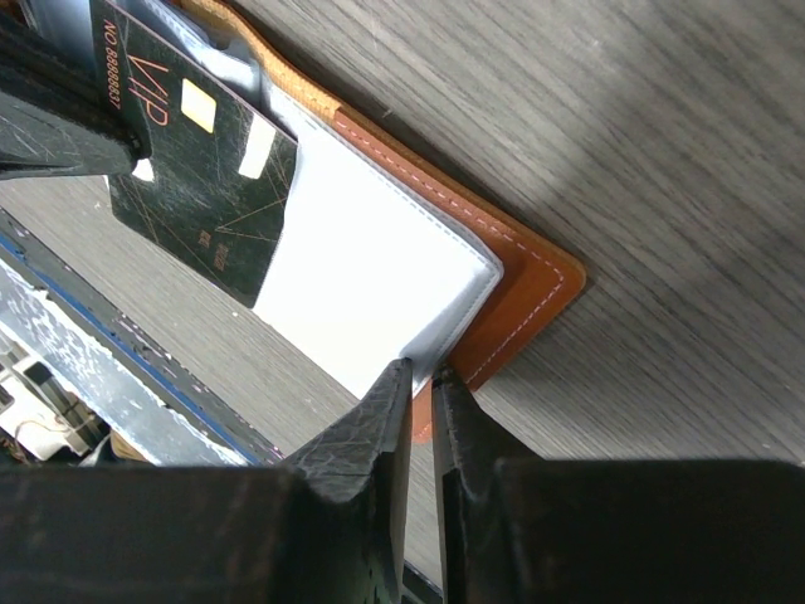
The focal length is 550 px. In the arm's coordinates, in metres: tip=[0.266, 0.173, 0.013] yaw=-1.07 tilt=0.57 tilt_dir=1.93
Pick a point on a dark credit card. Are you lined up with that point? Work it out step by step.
Dark credit card: at (199, 198)
Going straight down, the gripper lands at: (434, 357)
Gap right in the image ≈ -0.065 m
Gap up in the image ≈ 0.037 m
Image right, in the arm's axes = (cos(yaw), sin(yaw)) = (cos(-1.07), sin(-1.07)) = (0.480, -0.877)
Image up, in the arm's axes = (-sin(yaw), cos(yaw)) = (0.877, 0.480)
Move = gap right × image right + gap up × image up = -0.065 × (0.480, -0.877) + 0.037 × (0.877, 0.480) = (0.001, 0.075) m
Target = tip + move = (0.266, 0.173) + (0.001, 0.075) = (0.267, 0.248) m
Length of the move = √(0.001² + 0.075²) = 0.075 m
Lined up (within 0.02 m)? 0.075 ≥ 0.02, so no
